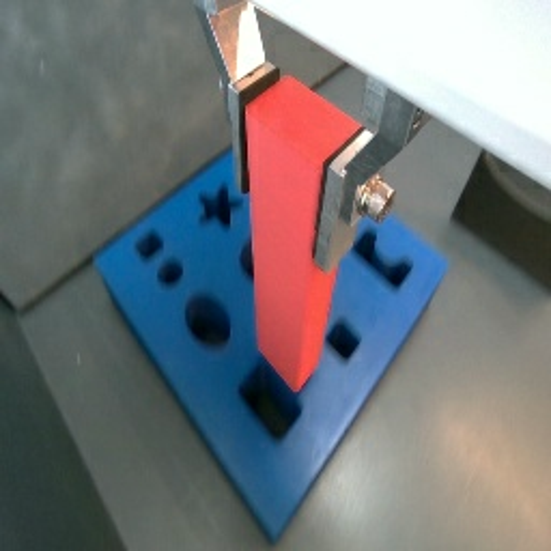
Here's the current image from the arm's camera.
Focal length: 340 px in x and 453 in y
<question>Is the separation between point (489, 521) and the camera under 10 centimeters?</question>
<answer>Nope.</answer>
